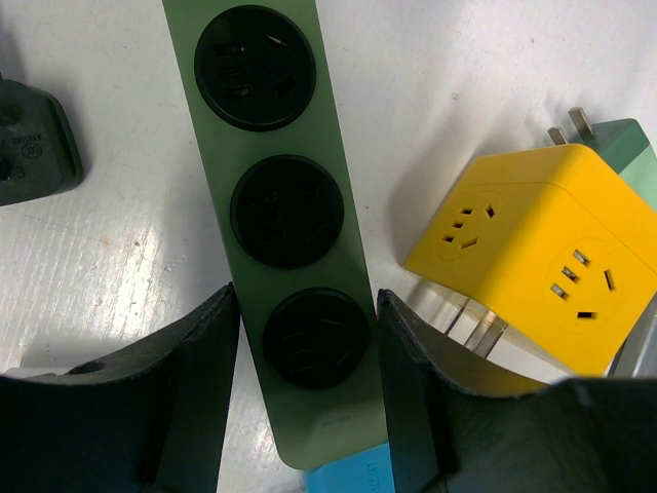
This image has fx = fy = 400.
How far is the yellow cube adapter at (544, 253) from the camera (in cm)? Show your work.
True size ≈ 5.7 cm
Endpoints: (504, 320), (602, 159)
Size in the image = √((602 - 504)² + (320 - 159)²) = 188 px
Distance from the camera = focal length · true size / size in the image = 400 · 5.7 / 188 = 12.1 cm
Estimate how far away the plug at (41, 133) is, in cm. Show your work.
True size ≈ 3.1 cm
Endpoints: (41, 91), (41, 196)
Size in the image = 196 - 91 = 105 px
Distance from the camera = focal length · true size / size in the image = 400 · 3.1 / 105 = 11.8 cm
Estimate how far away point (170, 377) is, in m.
0.08
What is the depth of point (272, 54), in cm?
11.9
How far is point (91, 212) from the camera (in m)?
0.14
